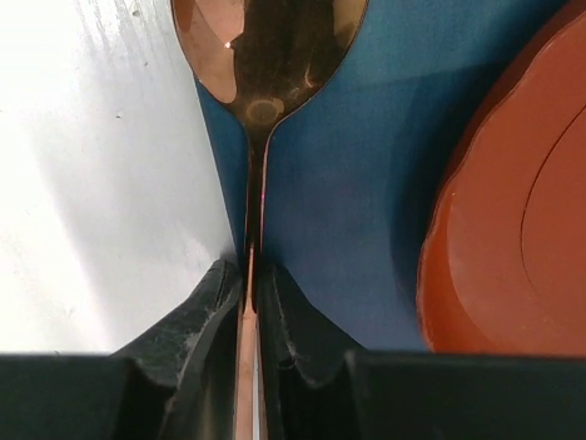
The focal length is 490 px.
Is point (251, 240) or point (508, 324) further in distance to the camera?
point (508, 324)

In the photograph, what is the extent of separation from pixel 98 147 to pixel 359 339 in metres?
0.100

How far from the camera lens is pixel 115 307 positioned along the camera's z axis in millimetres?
155

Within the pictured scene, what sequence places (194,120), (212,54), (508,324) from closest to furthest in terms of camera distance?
1. (212,54)
2. (194,120)
3. (508,324)

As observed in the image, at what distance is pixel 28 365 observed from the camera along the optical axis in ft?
0.103

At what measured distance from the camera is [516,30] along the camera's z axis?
0.113 metres

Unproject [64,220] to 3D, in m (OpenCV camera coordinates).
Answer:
(-0.065, 0.000, 0.136)

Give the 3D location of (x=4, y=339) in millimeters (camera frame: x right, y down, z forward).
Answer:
(-98, 40, 159)

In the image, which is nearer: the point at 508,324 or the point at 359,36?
the point at 359,36

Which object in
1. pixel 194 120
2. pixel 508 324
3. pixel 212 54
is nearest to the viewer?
pixel 212 54

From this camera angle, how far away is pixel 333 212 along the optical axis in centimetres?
13.6

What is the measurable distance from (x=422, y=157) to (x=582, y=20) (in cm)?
4.4

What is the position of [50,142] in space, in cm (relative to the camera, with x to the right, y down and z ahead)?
(-6.3, -2.0, 12.3)

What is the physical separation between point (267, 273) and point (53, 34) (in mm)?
77

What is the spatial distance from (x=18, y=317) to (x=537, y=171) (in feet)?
0.530

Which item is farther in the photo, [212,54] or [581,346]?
[581,346]

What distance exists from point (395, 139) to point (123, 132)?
0.226ft

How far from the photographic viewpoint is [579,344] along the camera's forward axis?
0.170m

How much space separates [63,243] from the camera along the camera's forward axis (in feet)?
0.460

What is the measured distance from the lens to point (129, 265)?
0.146 m

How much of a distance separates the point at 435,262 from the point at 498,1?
0.066 meters

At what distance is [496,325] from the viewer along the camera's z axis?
162 mm

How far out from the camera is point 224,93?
4.03 inches
